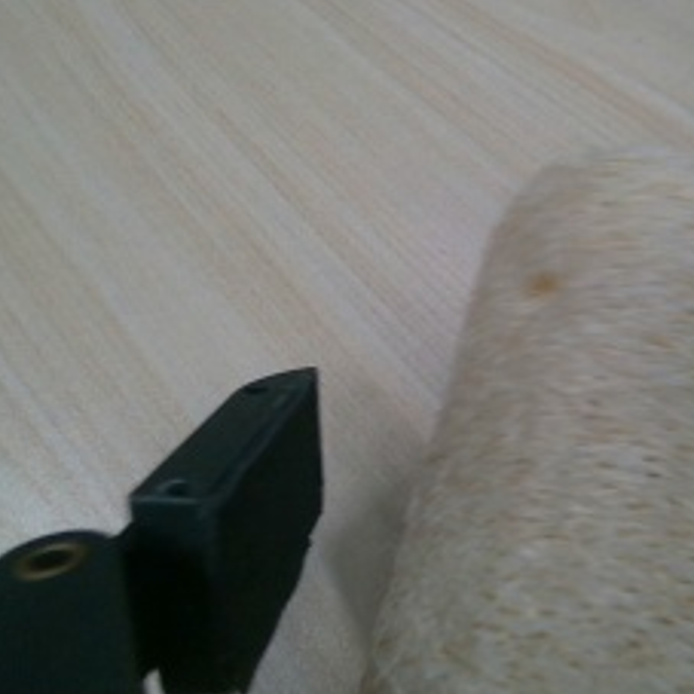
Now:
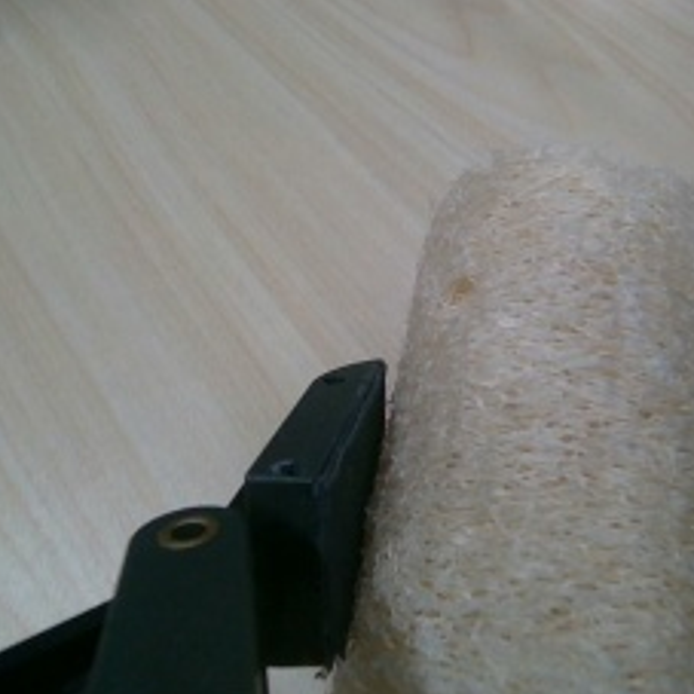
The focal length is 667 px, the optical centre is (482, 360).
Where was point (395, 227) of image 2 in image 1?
[419, 130]
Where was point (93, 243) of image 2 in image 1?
[87, 154]
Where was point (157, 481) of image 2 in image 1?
[179, 397]
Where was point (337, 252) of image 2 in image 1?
[358, 156]
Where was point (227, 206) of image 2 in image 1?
[234, 113]
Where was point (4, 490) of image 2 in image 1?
[9, 413]
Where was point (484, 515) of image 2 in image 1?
moved
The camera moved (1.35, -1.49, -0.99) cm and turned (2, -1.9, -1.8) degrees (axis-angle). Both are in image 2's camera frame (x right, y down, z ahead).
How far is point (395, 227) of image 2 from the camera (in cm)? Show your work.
In image 1: (419, 130)
Lens distortion: small
Corrected for the turn = (419, 130) rotated by (-2, 1.9, 1.8) degrees = (449, 155)
Shift in y = 155 − 227 = -72 px
Pixels from centre = 155 − 360 = -205 px
Depth = (focal length × move down − pixels from centre × move ahead) / shift = (667 × (-1.49) − (-205) × (-0.99)) / (-72) = (-993.83 − 202.95) / (-72) = -1196.78 / (-72) = 16.6 cm
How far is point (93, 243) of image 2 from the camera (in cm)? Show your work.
In image 1: (87, 154)
Lens distortion: small
Corrected for the turn = (87, 154) rotated by (-2, 1.9, 1.8) degrees = (126, 171)
Shift in y = 171 − 243 = -72 px
Pixels from centre = 171 − 360 = -189 px
Depth = (focal length × move down − pixels from centre × move ahead) / shift = (667 × (-1.49) − (-189) × (-0.99)) / (-72) = (-993.83 − 187.11) / (-72) = -1180.94 / (-72) = 16.4 cm
